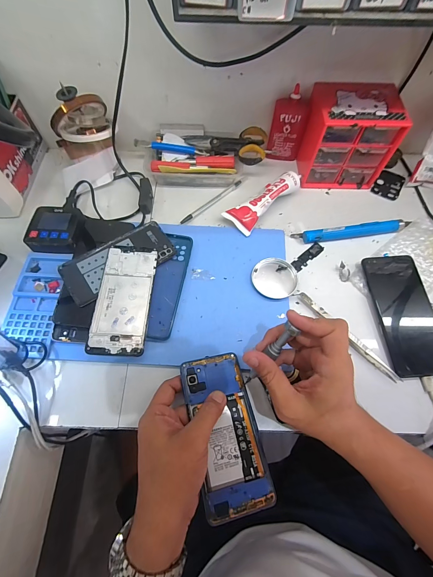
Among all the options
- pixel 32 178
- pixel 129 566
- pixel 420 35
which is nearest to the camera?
pixel 129 566

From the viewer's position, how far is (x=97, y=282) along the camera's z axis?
37.9 centimetres

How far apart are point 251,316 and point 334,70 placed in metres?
0.400

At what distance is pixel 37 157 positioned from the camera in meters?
0.492

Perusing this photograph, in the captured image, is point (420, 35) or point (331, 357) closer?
point (331, 357)

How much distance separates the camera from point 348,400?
0.870 ft

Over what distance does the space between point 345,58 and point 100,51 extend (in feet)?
1.312

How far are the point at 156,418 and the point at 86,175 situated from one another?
1.326ft

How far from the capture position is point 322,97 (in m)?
0.408

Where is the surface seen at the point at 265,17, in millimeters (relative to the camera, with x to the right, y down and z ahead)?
(45, -250, 252)

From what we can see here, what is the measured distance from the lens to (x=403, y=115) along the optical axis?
38.7 cm

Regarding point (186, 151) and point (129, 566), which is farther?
point (186, 151)

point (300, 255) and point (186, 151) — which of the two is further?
point (186, 151)

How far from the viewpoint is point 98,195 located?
1.528ft

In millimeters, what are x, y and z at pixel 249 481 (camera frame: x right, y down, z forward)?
(34, 199, 281)

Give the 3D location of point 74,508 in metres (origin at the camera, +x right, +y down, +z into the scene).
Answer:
(-0.465, 0.724, 0.897)

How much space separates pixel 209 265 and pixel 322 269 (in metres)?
0.172

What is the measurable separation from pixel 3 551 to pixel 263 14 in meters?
0.601

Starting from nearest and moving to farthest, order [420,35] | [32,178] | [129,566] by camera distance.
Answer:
1. [129,566]
2. [420,35]
3. [32,178]

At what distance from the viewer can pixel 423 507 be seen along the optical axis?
25.9 centimetres

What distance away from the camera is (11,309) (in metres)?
0.370

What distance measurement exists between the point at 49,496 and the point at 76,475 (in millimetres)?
693

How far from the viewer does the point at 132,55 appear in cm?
41.0
